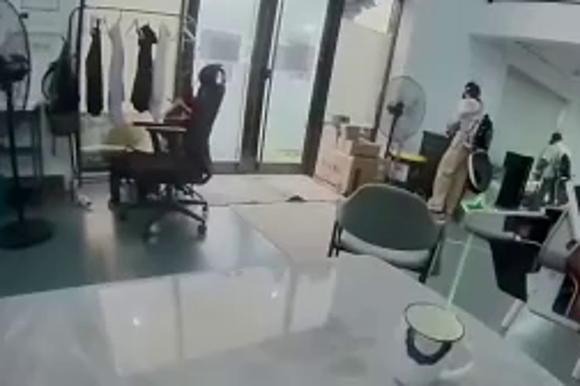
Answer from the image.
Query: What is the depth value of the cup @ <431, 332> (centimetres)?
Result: 39.3cm.
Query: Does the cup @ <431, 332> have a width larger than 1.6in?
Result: Yes.
